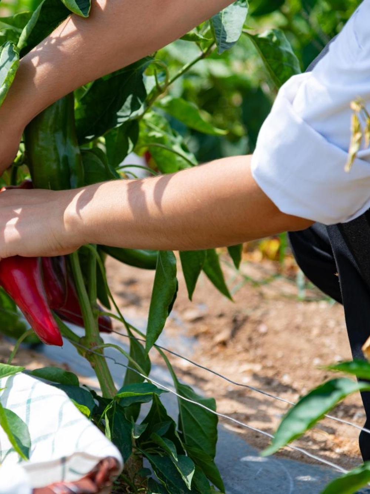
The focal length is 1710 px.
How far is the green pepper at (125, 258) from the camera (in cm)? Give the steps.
Edge pixels: (98, 248), (158, 254)
Physical size ≈ 6.9 cm
Size in the image = √((158 − 98)² + (254 − 248)²) = 60 px
Depth = focal length × physical size / size in the image = 1710 × 6.9 / 60 = 196.7 cm
